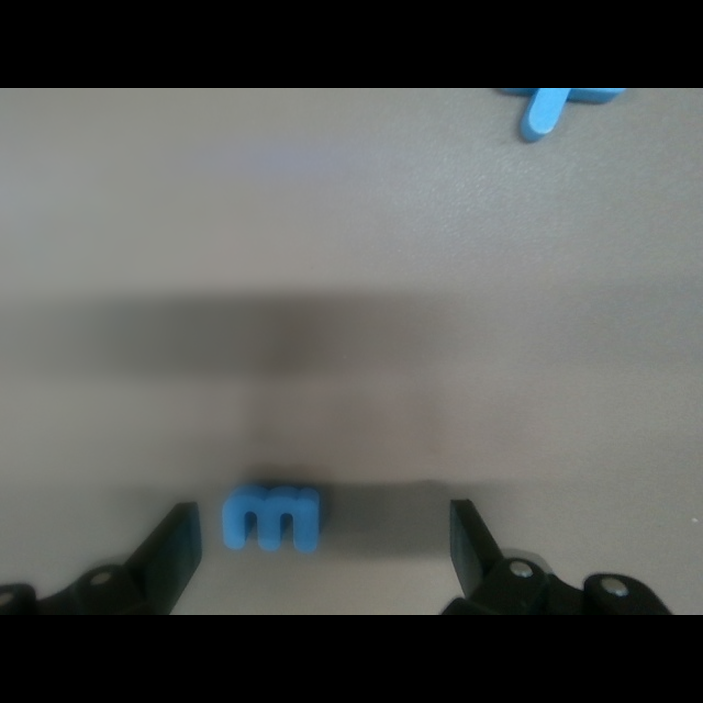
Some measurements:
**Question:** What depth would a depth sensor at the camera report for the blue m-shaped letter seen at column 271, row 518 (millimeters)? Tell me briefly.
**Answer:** About 157 mm.

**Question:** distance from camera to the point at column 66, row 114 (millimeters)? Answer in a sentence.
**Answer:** Its depth is about 140 mm.

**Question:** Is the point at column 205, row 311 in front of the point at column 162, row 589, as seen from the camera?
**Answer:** nope

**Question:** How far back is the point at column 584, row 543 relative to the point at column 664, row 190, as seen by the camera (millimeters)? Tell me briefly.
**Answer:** Around 28 mm deeper.

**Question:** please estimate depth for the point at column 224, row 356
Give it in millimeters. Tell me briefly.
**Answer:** About 155 mm from the camera.

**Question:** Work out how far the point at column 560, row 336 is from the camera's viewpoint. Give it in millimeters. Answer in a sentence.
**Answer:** Its depth is about 150 mm.

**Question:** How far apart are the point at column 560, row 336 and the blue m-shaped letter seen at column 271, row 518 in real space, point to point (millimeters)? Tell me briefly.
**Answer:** About 124 mm apart.

